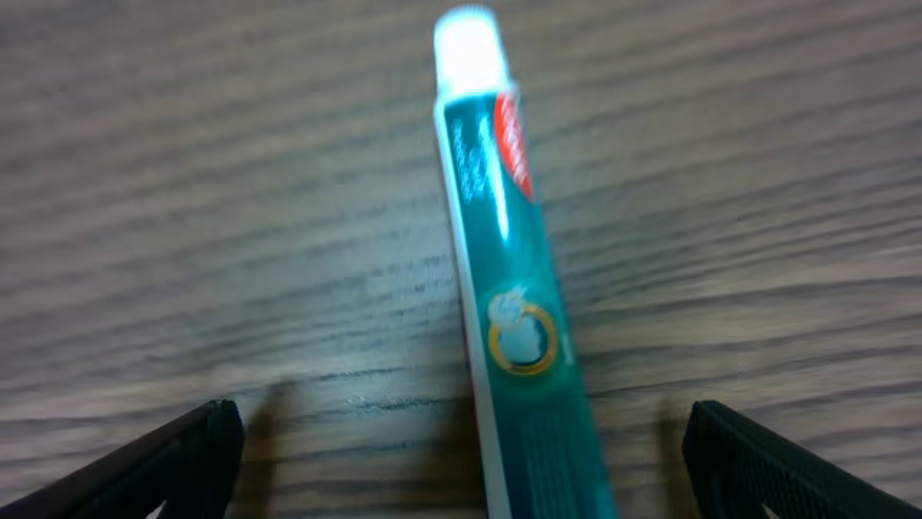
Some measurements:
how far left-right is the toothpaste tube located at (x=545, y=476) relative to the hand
About 1.8 cm to the right.

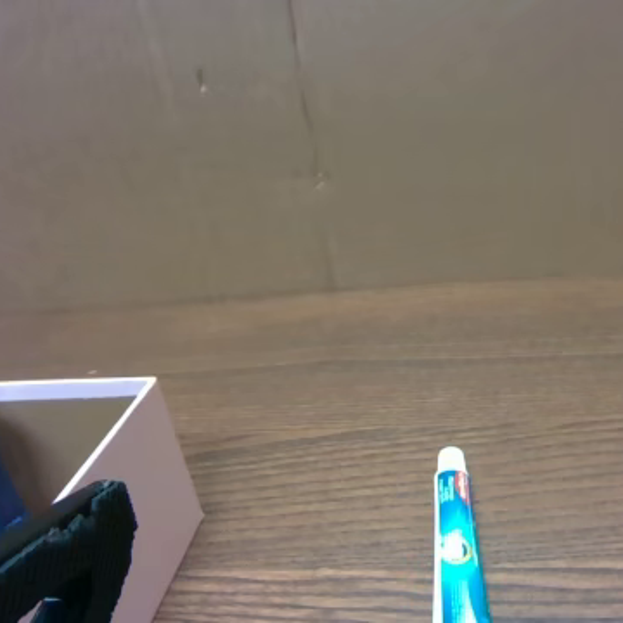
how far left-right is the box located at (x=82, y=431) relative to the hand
About 18.2 cm to the left.

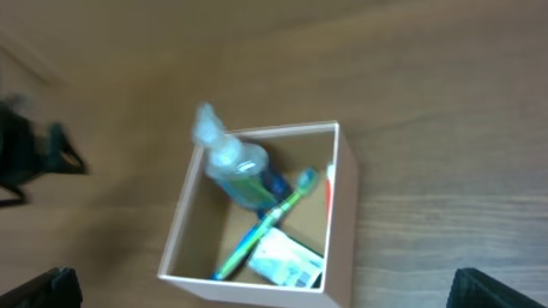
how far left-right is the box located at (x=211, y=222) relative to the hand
About 6.4 cm to the left.

